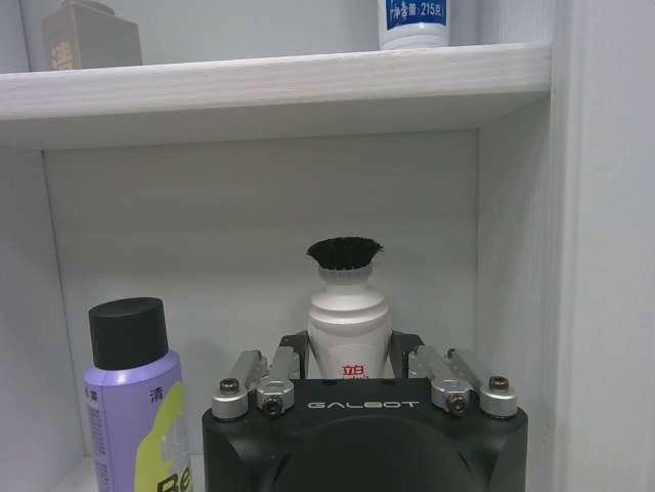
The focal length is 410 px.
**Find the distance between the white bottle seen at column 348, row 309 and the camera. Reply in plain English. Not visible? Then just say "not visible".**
The depth of the white bottle seen at column 348, row 309 is 19.9 cm.

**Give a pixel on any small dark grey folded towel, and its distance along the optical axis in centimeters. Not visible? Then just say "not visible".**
not visible

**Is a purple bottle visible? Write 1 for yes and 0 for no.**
1

